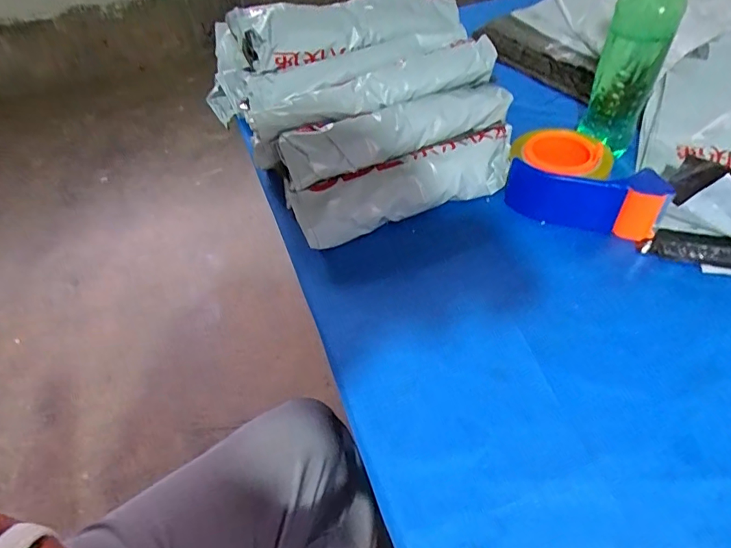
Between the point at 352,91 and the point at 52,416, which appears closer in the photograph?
the point at 352,91

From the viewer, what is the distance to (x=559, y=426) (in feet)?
1.215

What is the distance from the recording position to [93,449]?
41.70 inches

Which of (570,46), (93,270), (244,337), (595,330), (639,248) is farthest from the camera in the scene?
(93,270)

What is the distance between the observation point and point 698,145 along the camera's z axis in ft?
1.783

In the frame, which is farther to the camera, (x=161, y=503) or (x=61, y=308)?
(x=61, y=308)

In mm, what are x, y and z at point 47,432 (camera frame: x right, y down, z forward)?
(-722, 360, 1089)

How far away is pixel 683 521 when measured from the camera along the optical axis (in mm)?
320

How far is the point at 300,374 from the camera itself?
1.133 metres

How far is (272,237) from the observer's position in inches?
54.60

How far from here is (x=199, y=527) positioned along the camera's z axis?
0.440m

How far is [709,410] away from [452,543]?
22.4 centimetres

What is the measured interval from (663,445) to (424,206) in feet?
0.982

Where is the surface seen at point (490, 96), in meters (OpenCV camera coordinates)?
(0.138, -0.196, 0.529)

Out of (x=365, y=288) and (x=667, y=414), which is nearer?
(x=667, y=414)

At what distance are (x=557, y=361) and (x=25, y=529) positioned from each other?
0.406 m

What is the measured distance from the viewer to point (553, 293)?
1.489 ft

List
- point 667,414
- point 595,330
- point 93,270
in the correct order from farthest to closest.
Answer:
point 93,270
point 595,330
point 667,414

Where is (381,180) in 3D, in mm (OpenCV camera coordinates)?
(17, -98, 504)

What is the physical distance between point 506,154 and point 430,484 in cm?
36.6

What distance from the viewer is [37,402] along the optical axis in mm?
1153

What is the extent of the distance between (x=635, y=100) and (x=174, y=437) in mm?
1063

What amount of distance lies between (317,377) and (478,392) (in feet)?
2.511
